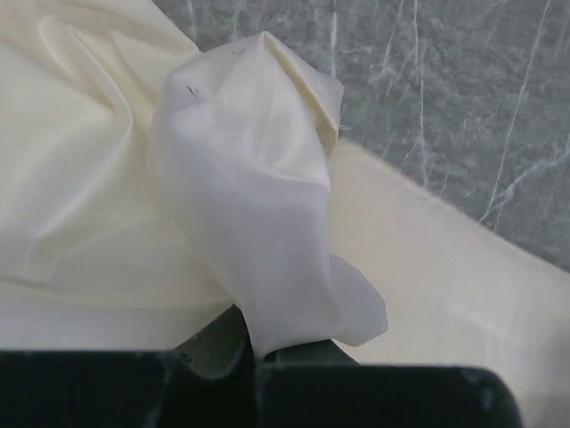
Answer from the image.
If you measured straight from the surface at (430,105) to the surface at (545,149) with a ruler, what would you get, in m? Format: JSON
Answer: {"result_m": 0.209}
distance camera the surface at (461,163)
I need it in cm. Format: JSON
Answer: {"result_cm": 44.7}
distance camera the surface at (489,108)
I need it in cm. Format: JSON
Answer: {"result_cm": 46.9}
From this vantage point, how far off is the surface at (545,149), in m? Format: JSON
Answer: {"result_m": 0.523}
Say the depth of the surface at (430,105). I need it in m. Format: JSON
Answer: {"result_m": 0.424}
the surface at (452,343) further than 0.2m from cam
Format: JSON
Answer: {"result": true}
